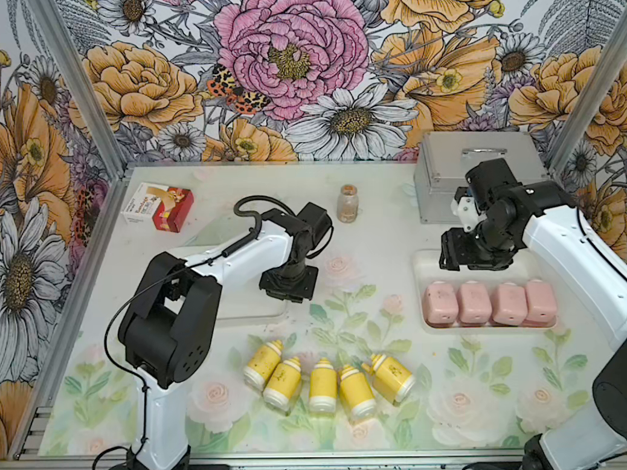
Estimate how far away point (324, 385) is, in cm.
79.3
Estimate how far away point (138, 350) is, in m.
0.531
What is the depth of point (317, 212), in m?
0.801
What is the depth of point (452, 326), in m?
0.932
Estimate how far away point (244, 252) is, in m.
0.605
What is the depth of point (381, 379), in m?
0.806
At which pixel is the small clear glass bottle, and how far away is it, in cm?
(348, 197), 105.5 cm
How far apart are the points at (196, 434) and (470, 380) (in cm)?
51.6
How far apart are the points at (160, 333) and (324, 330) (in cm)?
46.9
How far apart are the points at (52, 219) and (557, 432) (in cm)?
100.3
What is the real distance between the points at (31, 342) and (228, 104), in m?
0.662
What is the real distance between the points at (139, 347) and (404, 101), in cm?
83.7
